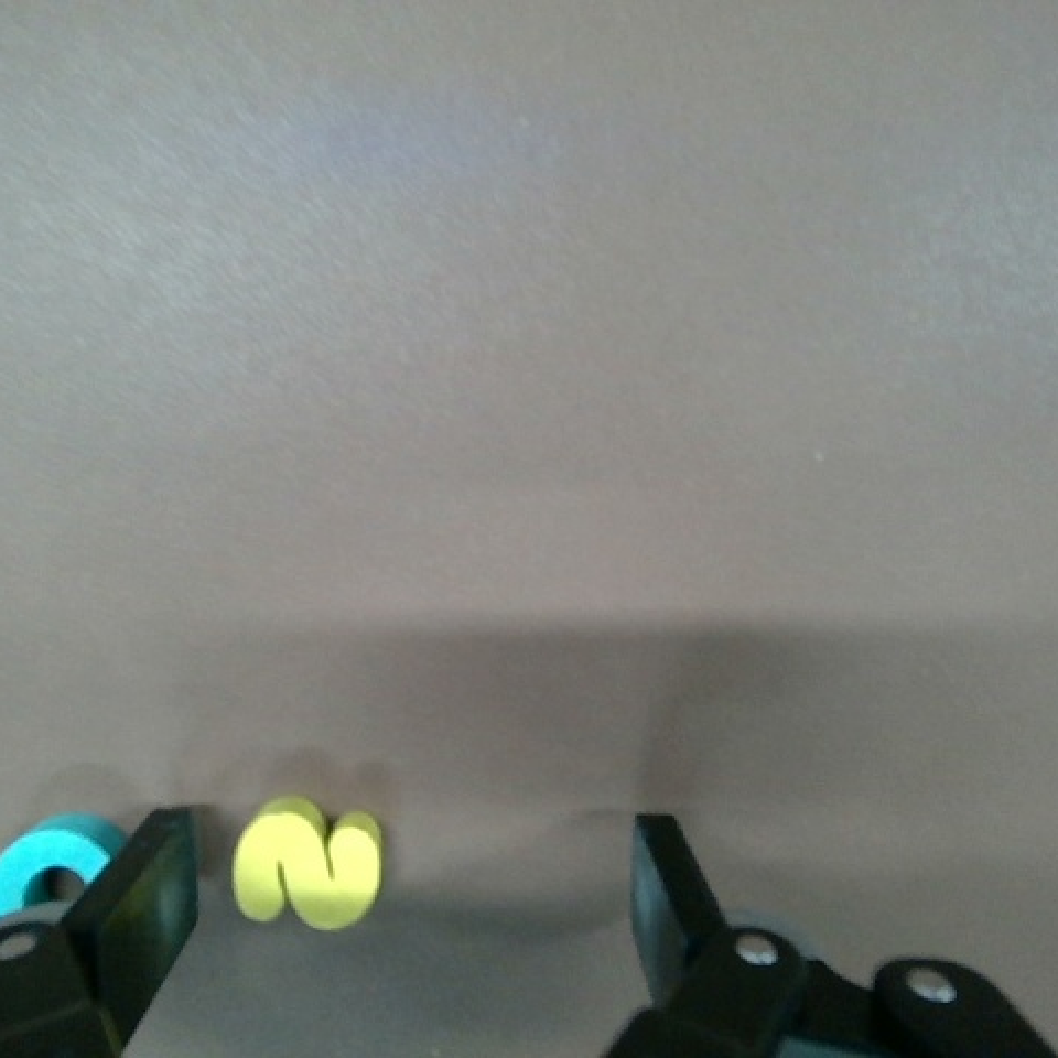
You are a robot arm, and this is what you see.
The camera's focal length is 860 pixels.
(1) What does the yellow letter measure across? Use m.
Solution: 0.025 metres
